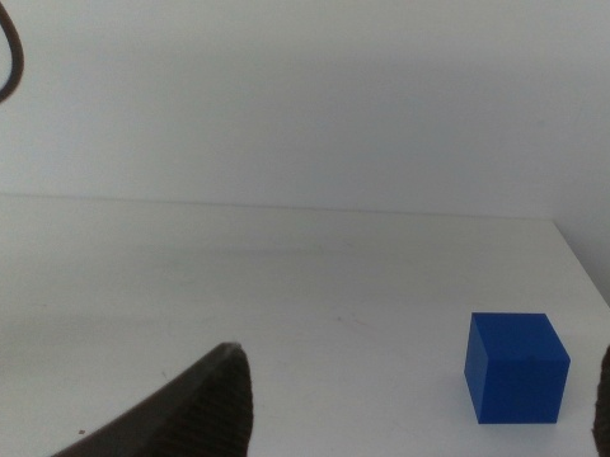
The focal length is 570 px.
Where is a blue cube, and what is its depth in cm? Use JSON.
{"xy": [515, 370], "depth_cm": 33.5}
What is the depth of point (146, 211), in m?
0.63
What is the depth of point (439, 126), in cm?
61.7
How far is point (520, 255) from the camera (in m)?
0.58
